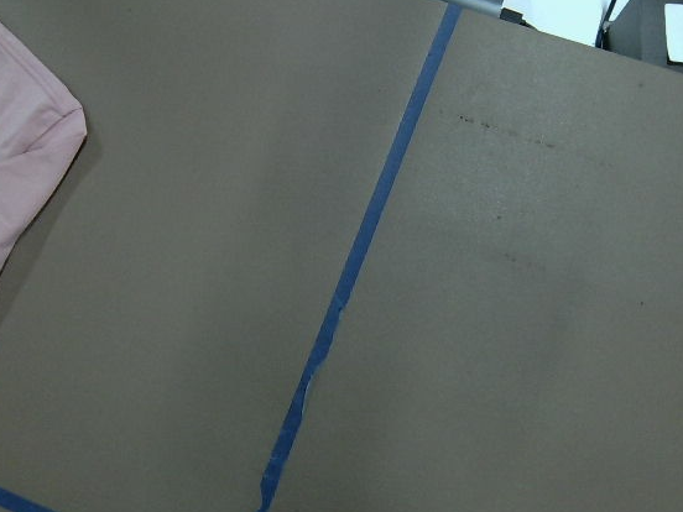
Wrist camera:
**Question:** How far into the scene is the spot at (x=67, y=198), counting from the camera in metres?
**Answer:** 0.380 meters

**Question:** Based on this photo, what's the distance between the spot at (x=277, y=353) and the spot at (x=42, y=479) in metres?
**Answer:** 0.159 meters

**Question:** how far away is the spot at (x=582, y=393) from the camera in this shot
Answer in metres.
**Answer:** 0.345 meters

